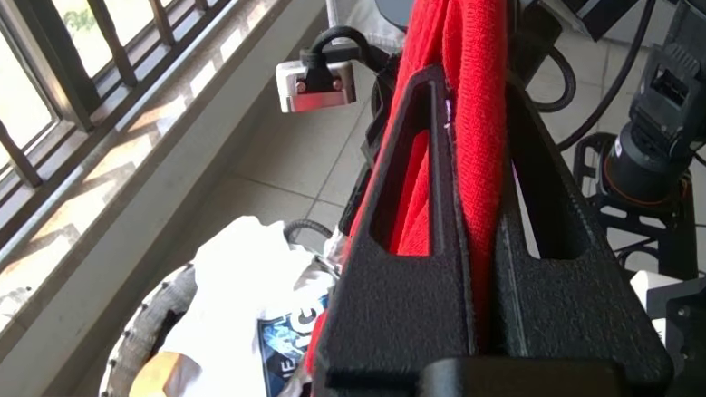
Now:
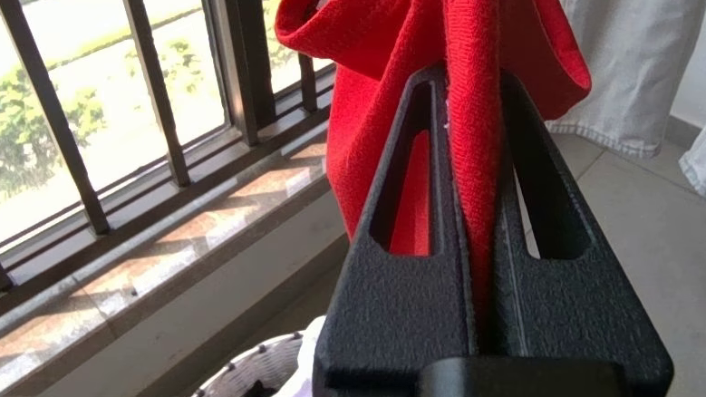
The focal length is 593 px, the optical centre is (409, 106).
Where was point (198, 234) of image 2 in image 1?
[66, 222]
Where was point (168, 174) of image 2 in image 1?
[17, 179]
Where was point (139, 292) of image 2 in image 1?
[32, 286]
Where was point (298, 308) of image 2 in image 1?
[179, 250]
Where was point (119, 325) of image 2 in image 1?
[25, 319]
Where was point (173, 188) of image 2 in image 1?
[28, 191]
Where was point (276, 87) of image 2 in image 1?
[91, 71]
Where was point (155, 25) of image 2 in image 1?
out of view
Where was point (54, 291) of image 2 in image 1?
out of view
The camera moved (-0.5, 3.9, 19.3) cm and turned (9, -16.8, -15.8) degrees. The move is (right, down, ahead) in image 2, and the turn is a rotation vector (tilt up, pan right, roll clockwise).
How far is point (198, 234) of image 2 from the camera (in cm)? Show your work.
Match in image 1: (66, 222)
Lens distortion: small
Without the rotation = (66, 222) rotated by (-9, 16.8, 15.8) degrees = (233, 233)
Shift in x = 233 − 198 = 35 px
Pixels from centre = 233 − 409 = -176 px
Depth = (focal length × move right − pixels from centre × move ahead) ÷ shift = (593 × (-0.5) − (-176) × 19.3) ÷ 35 = (-296.5 − (-3396.8)) ÷ 35 = 3100.3 ÷ 35 = 88.6 cm
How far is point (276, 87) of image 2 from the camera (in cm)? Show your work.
Match in image 1: (91, 71)
Lens distortion: small
Without the rotation = (91, 71) rotated by (-9, 16.8, 15.8) degrees = (296, 109)
Shift in y = 109 − 87 = 22 px
Pixels from centre = 109 − 106 = 3 px
Depth = (focal length × move down − pixels from centre × move ahead) ÷ shift = (593 × 3.9 − 3 × 19.3) ÷ 22 = (2312.7 − 57.9) ÷ 22 = 2254.8 ÷ 22 = 102.5 cm
